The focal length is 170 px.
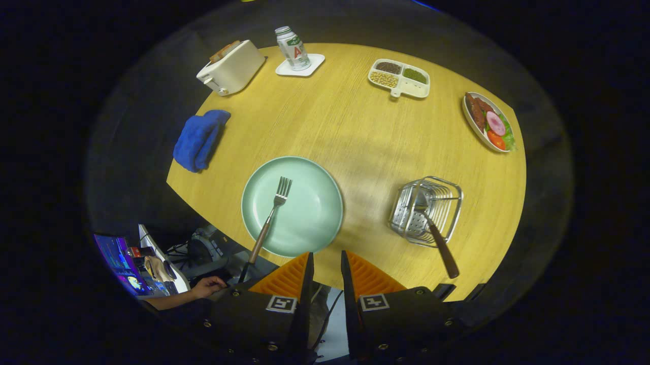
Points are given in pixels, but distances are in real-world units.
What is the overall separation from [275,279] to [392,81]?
0.469m

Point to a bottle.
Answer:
(293,48)

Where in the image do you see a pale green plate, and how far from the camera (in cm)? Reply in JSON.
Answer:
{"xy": [310, 213], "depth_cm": 31.0}

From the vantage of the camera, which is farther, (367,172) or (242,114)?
(242,114)

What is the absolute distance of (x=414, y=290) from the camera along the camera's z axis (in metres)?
0.067

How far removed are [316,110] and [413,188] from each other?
277 millimetres

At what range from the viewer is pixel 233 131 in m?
0.372

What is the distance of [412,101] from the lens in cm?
30.4

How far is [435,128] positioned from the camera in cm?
29.1

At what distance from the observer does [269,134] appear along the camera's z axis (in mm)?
350

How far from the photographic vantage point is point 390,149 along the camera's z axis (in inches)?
11.96

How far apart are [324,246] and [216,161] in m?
0.372

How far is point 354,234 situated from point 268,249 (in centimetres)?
16.9

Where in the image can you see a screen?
(119,261)

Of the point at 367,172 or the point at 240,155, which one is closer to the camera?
the point at 367,172

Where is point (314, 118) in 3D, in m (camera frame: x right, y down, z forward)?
(-0.033, -0.179, 0.336)

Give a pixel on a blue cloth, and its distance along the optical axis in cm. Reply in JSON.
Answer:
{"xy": [199, 139], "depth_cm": 30.8}

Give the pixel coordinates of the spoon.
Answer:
(435, 235)

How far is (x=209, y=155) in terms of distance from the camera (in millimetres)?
364

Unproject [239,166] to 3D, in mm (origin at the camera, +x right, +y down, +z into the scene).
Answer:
(-216, -64, 354)

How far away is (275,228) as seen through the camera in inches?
12.41

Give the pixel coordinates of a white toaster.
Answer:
(230, 68)

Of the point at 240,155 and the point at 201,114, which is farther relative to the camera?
the point at 201,114
